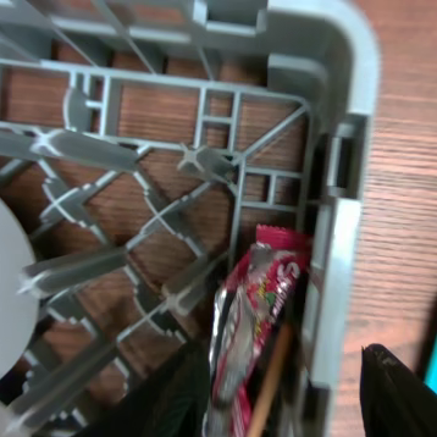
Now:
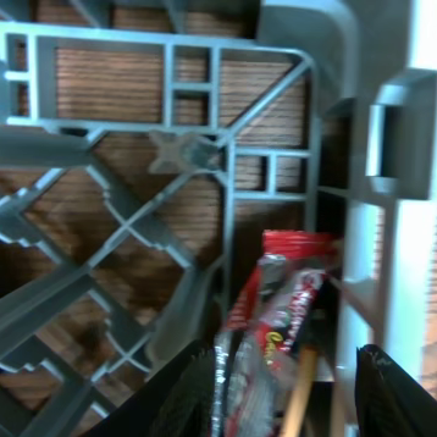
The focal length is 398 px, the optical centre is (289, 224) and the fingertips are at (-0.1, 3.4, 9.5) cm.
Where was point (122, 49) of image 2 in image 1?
[170, 90]
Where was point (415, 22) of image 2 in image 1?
[354, 79]
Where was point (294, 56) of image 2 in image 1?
[296, 102]
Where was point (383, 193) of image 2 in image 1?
[333, 196]
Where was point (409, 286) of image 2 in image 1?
[340, 263]
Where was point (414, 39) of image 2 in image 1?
[352, 91]
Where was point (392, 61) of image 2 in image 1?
[342, 107]
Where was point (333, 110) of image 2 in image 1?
[318, 143]
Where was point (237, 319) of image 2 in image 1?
[231, 282]
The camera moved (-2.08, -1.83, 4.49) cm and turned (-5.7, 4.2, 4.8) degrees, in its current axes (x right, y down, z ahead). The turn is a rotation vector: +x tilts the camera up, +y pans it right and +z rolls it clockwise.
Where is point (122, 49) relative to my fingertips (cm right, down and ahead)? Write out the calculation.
In image 1: (170, 90)
Lens distortion: small
Without the rotation = (170, 90) rotated by (5.7, -4.2, -4.8) degrees = (119, 53)
Parallax in y = 53 − 49 = 4 px, too small to triangulate
Depth by eye ≈ 16.7 cm
Right of the camera = (x − centre x) × depth / focal length = (122 − 289) × 16.7 / 398 = -7.0 cm
Down from the camera = (y − centre y) × depth / focal length = (49 − 224) × 16.7 / 398 = -7.3 cm
From the fingertips = (right, down, depth) − fingertips = (-7.0, -7.3, 16.7) − (-0.1, 3.4, 9.5) = (-6.9, -10.7, 7.2) cm
Would the fingertips close on that exact spot? no
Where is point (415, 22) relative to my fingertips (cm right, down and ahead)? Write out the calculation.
In image 1: (354, 79)
Lens distortion: small
Without the rotation = (354, 79) rotated by (5.7, -4.2, -4.8) degrees = (312, 30)
Parallax in x = 312 − 415 = -103 px
Pixels from centre = 312 − 289 = 23 px
Depth = (focal length × move right − pixels from centre × move ahead) / parallax = (398 × (-2.08) − 23 × 4.49) / (-103) = (-827.84 − 103.27) / (-103) = -931.11 / (-103) = 9.0 cm
Right of the camera = (x − centre x) × depth / focal length = (415 − 289) × 9.0 / 398 = 2.8 cm
Down from the camera = (y − centre y) × depth / focal length = (22 − 224) × 9.0 / 398 = -4.6 cm
From the fingertips = (right, down, depth) − fingertips = (2.8, -4.6, 9.0) − (-0.1, 3.4, 9.5) = (2.9, -8.0, -0.5) cm
Would the fingertips close on that exact spot? no
